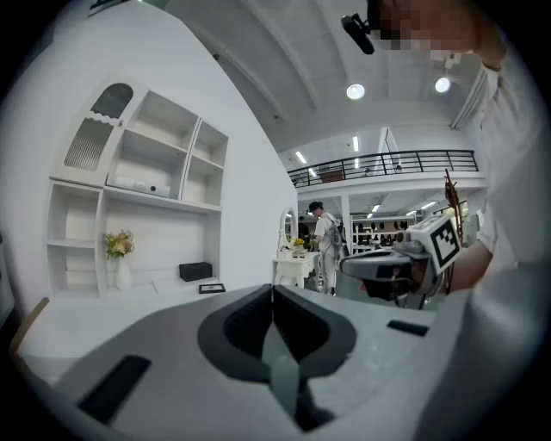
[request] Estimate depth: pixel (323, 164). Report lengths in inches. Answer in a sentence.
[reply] Along the camera's viewing axis, pixel (323, 164) is 171.1 inches out.
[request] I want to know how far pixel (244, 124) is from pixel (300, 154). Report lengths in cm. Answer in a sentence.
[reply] Pixel (244, 124) and pixel (300, 154) are 428.4 centimeters apart.
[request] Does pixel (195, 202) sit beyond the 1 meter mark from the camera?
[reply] no
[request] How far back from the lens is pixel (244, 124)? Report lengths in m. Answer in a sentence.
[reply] The z-distance from the camera to pixel (244, 124) is 1.407 meters.
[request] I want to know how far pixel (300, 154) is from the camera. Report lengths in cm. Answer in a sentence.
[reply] Relative to the camera, pixel (300, 154) sits at a depth of 512.8 centimeters.
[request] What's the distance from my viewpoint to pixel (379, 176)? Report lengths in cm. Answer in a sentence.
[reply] Relative to the camera, pixel (379, 176) sits at a depth of 331.0 centimeters.
